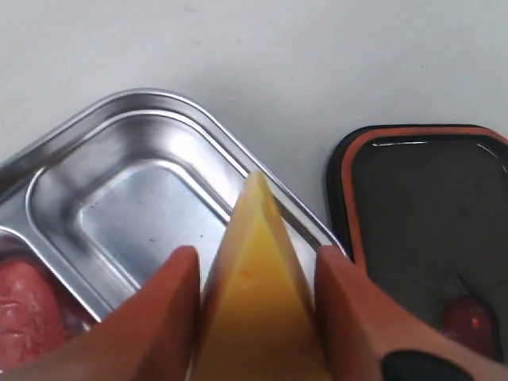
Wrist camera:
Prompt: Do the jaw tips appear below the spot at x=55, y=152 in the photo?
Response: yes

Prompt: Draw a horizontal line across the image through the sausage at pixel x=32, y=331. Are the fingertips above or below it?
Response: above

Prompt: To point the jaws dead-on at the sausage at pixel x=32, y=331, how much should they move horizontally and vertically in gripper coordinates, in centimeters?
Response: 9.6 left, then 5.1 down

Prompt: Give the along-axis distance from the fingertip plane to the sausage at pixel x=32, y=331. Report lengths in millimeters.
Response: 34

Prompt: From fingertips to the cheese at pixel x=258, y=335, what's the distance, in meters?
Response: 0.023

